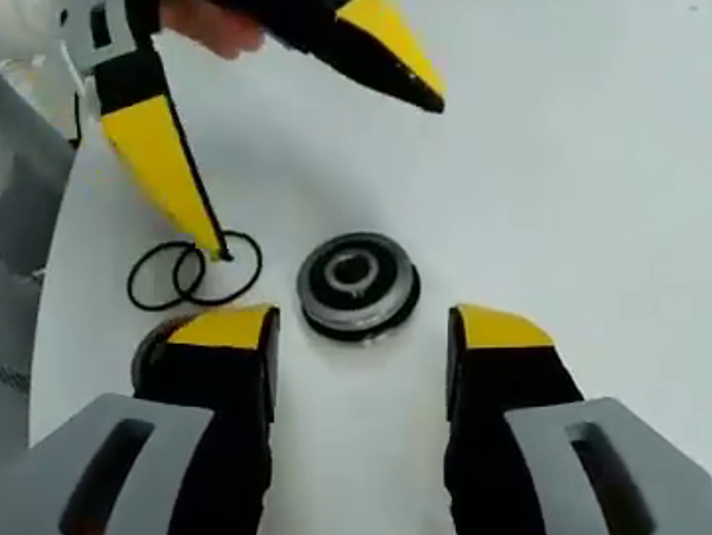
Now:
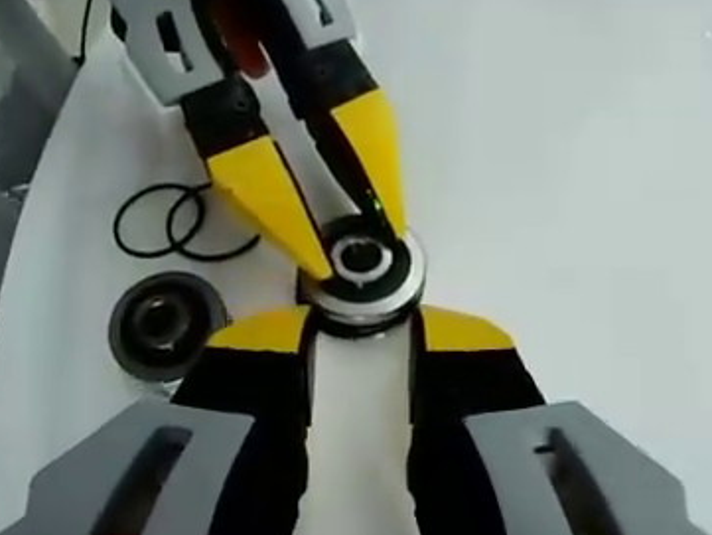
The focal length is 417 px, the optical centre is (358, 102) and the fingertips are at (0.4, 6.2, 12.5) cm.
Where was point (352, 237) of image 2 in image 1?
[344, 253]
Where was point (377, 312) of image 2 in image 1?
[373, 315]
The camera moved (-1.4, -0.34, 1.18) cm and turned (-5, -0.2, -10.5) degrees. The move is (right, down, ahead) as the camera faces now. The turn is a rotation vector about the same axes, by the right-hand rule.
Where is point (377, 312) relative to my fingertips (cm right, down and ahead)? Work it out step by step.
Match in image 1: (373, 315)
Lens distortion: too large to triangulate
Estimated depth ≈ 11.2 cm
Right of the camera ≈ 0.6 cm
Down from the camera ≈ 6.2 cm
From the fingertips = (right, down, depth) - fingertips = (0.6, 6.2, 11.2) - (0.4, 6.2, 12.5) = (0.2, 0.0, -1.3) cm
Between the fingers? yes
